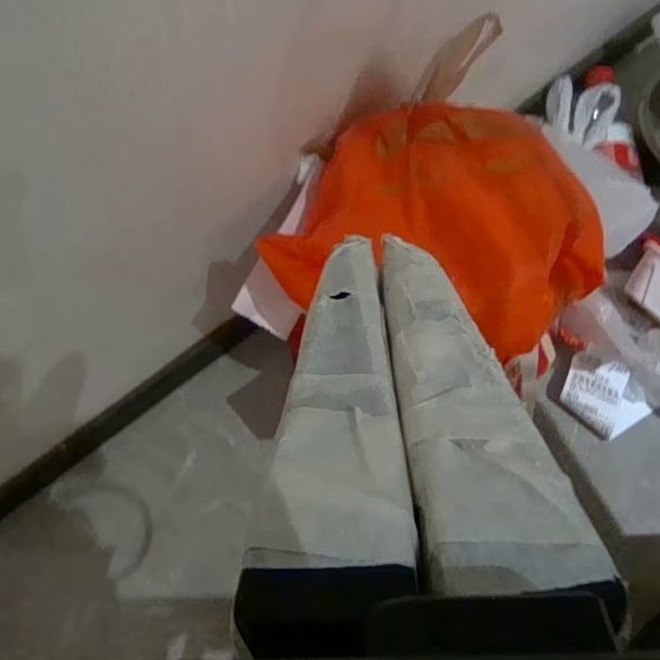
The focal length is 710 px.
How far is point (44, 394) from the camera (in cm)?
58.3
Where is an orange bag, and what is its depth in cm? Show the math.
Position in the image: (446, 176)
Edges: (361, 119), (544, 332)
Span in the image = √((544 - 361)² + (332 - 119)²) = 281 px
Physical span ≈ 20.0 cm
Depth = focal length · physical span / span in the image = 710 · 20.0 / 281 = 50.5 cm
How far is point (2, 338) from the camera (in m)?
0.481
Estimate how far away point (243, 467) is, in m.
0.714
